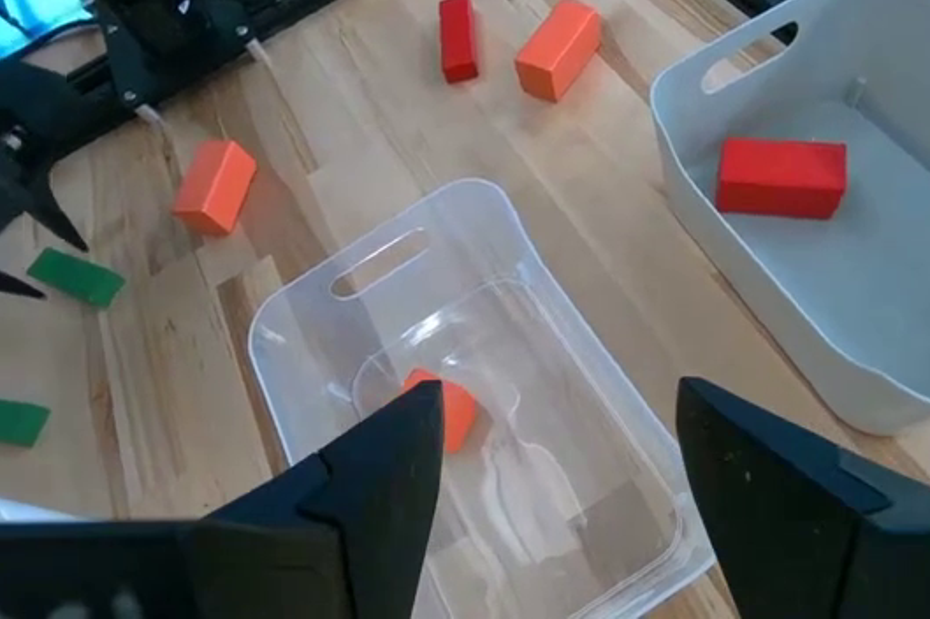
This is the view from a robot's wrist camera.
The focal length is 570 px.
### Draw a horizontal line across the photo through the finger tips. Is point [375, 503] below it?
Yes.

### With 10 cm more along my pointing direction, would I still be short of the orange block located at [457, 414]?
Yes.

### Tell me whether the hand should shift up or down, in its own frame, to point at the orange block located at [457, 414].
It's down in the gripper's frame.

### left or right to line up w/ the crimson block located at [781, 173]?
My answer: right.

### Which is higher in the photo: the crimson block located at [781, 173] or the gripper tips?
The crimson block located at [781, 173] is higher in the photo.

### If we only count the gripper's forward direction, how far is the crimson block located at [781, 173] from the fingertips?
Looks like 7.9 in.

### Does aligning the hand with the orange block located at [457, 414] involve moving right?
No.

